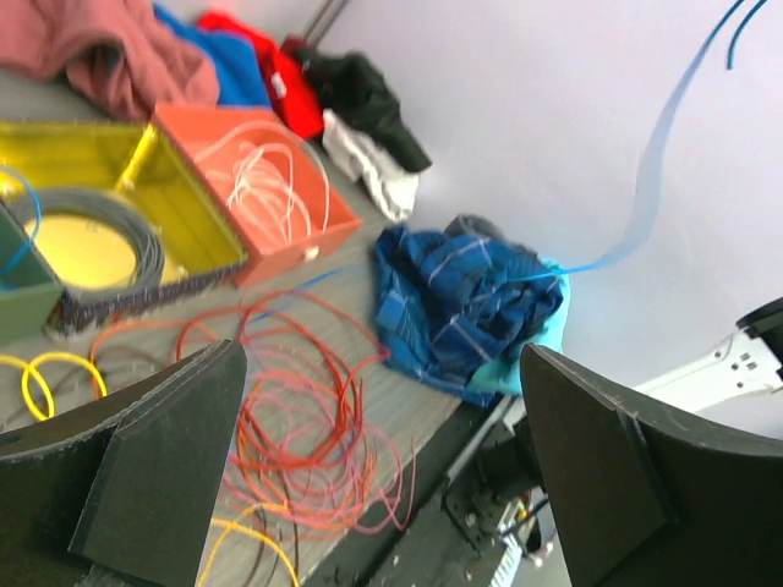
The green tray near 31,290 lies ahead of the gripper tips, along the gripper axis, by 11cm.
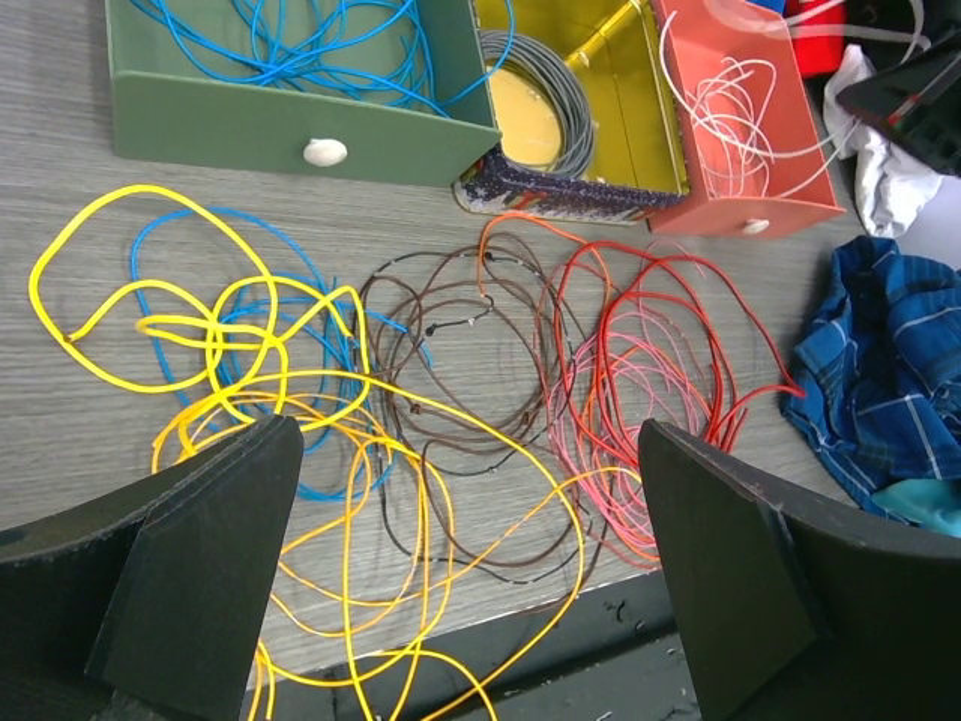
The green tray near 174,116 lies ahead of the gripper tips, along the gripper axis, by 16cm.
